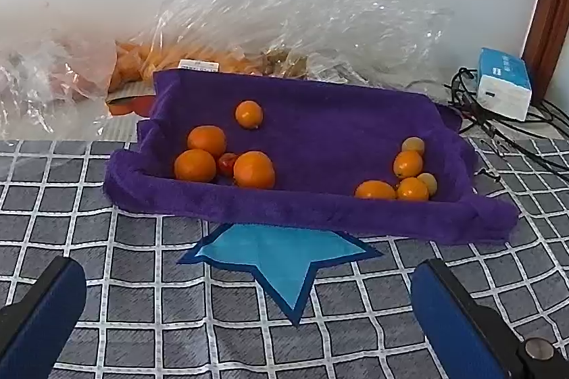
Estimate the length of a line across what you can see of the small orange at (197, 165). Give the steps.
Actual size ≈ 4.1 cm
Edge pixels: (174, 165), (216, 165)
Size in the image = 216 - 174 = 42 px
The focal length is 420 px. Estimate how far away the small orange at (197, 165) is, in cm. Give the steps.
Depth = focal length · actual size / size in the image = 420 · 4.1 / 42 = 41.0 cm
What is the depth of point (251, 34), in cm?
57.9
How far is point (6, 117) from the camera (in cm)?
42.9
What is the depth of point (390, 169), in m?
0.438
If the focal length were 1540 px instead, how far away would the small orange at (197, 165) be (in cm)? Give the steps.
Depth = focal length · actual size / size in the image = 1540 · 4.1 / 42 = 150.3 cm
